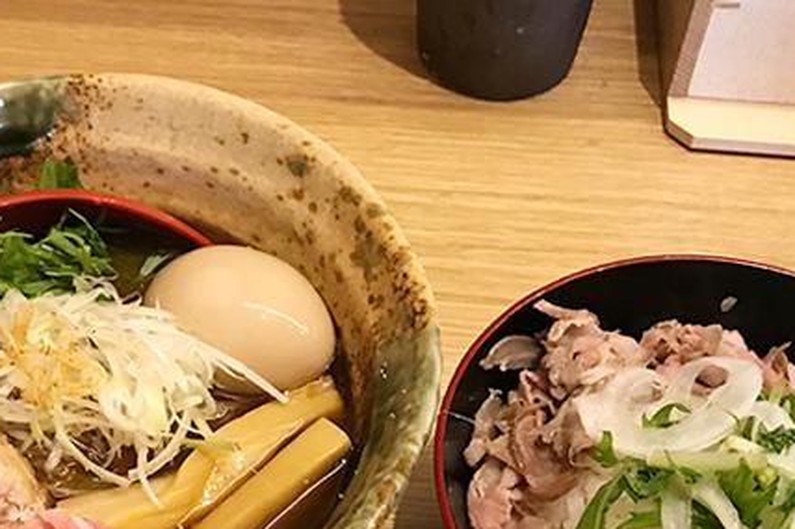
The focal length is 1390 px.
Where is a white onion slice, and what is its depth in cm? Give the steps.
Position in the image: (684, 433)
Opposite edges: (582, 424), (760, 390)
Apparent size = sqrt((760 - 582)^2 + (424 - 390)^2) = 181 px
True size: about 4.5 cm
Depth = focal length * true size / apparent size = 1390 * 4.5 / 181 = 34.6 cm
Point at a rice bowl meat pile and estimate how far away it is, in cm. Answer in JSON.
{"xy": [688, 522], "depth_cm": 32.6}
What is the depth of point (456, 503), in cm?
34.2
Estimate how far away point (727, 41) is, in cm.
46.3
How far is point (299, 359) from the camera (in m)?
0.360
